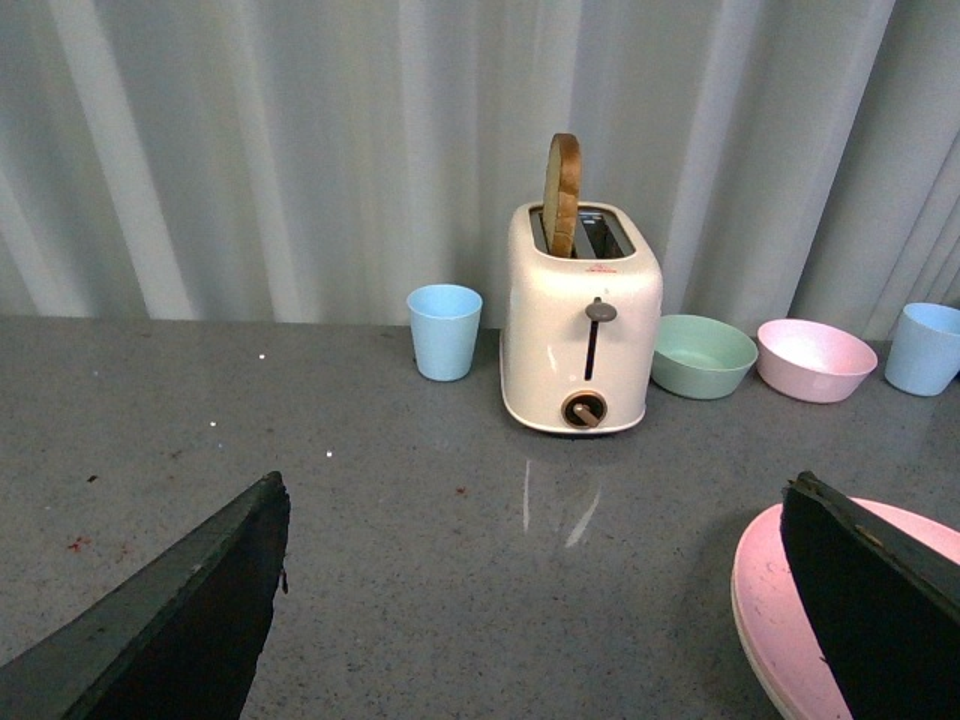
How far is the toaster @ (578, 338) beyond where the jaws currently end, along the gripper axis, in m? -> 0.360
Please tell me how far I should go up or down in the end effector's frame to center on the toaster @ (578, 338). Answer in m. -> down by 0.154
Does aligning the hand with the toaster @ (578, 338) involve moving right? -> yes
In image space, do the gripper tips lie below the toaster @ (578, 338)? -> yes
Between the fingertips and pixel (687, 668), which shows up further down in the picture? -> pixel (687, 668)
